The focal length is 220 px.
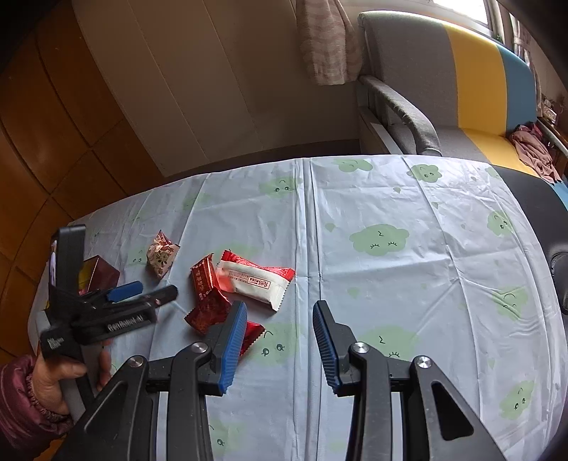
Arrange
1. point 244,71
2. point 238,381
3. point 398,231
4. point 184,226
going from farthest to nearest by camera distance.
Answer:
point 244,71 → point 184,226 → point 398,231 → point 238,381

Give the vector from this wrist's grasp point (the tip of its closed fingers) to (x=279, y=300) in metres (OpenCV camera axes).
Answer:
(-0.001, 0.017, 0.087)

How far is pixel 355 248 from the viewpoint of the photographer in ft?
0.765

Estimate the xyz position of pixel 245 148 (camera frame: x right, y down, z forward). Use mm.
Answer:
(-212, -632, 1277)

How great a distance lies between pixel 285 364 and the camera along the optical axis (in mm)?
181

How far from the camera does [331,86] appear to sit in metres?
0.879

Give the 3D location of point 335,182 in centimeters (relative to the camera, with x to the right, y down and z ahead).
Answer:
(8.2, -9.4, 29.9)

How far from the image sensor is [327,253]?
23.8 cm

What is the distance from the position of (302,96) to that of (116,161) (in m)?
1.176

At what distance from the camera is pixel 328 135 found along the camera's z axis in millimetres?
1143

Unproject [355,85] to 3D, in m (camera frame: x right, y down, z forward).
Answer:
(0.391, -0.829, 0.840)

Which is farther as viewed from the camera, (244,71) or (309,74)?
(244,71)

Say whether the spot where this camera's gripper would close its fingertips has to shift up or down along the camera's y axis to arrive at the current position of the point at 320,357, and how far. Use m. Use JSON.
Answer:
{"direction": "down", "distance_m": 0.063}

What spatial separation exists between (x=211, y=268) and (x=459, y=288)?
283 mm

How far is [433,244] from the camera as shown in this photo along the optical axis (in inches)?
8.21

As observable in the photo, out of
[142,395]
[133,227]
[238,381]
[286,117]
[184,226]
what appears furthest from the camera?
[286,117]

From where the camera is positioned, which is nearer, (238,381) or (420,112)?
(238,381)

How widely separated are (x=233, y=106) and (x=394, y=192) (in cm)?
114.0

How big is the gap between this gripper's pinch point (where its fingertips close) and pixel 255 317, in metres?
0.097

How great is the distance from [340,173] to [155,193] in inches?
15.30

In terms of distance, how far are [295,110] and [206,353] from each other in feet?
4.122

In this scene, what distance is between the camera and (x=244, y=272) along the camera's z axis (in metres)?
0.229

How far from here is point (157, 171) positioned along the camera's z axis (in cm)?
140.6

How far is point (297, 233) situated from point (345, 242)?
6.0 centimetres

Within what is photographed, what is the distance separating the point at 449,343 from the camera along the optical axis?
0.147 meters

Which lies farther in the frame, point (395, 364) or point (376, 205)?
point (376, 205)

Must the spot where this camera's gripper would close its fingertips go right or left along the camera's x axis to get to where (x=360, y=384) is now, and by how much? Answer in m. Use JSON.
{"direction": "right", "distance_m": 0.025}
